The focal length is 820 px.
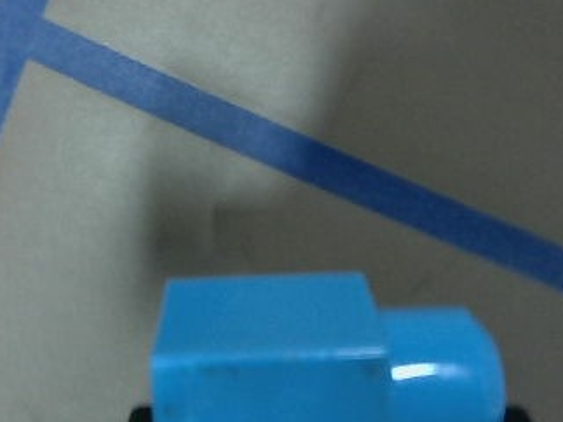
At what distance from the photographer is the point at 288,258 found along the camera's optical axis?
19.7cm

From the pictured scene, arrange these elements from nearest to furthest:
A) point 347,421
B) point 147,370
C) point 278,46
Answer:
point 347,421 < point 278,46 < point 147,370

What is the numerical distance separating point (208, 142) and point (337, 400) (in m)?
0.08

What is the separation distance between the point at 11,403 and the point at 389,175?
0.11m

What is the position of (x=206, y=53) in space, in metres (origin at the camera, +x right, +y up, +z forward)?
(-0.017, 0.035, 0.181)

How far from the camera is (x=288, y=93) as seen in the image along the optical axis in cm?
18.4

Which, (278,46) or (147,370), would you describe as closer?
(278,46)

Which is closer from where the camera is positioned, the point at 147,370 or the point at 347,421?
the point at 347,421

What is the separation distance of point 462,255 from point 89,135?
92 mm

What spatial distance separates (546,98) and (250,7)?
0.07 m

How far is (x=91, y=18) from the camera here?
0.18 m

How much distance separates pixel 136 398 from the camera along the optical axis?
210 mm

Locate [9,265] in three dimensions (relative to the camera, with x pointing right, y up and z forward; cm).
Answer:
(-6.6, -1.3, 20.0)

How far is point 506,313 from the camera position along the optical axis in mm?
200

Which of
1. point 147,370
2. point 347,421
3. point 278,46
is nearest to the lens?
point 347,421

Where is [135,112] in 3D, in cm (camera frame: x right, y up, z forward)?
(-3.4, 2.3, 18.6)

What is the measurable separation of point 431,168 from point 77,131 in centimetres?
8.2

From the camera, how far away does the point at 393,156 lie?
188 millimetres

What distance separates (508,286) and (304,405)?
3.56 inches

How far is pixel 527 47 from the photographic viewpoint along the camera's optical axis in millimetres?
178

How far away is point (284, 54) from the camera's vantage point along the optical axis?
180mm

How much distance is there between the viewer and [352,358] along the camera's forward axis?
0.12 m
